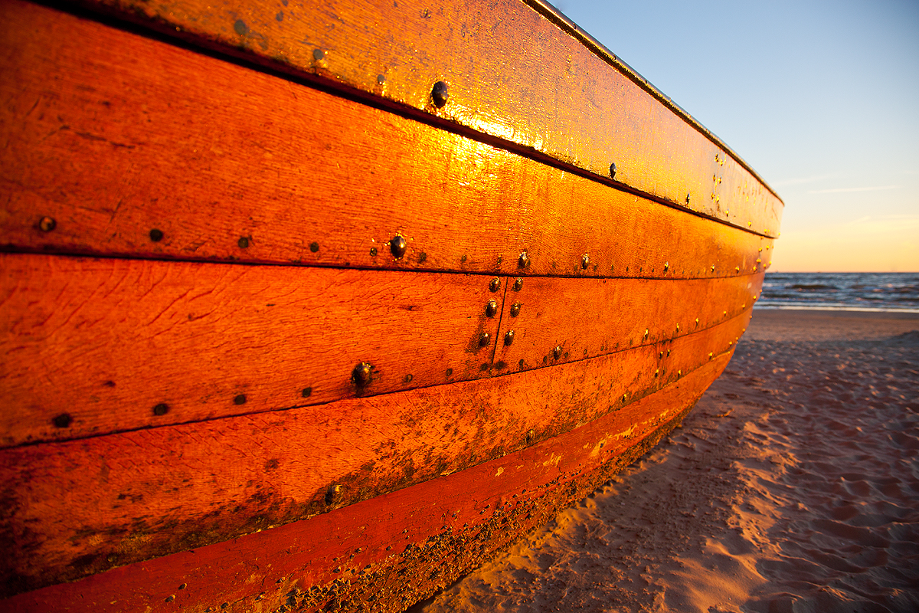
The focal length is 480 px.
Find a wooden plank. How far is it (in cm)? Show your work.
Position in the image: (610, 315)
Opposite edges: (500, 332), (759, 291)
Size in the image = √((759 - 500)² + (332 - 291)²) = 262 px
Physical size ≈ 95.0 cm
Depth = focal length × physical size / size in the image = 480 × 95.0 / 262 = 174.0 cm
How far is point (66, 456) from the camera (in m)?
0.851
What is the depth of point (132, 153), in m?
0.828
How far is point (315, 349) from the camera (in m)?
1.045
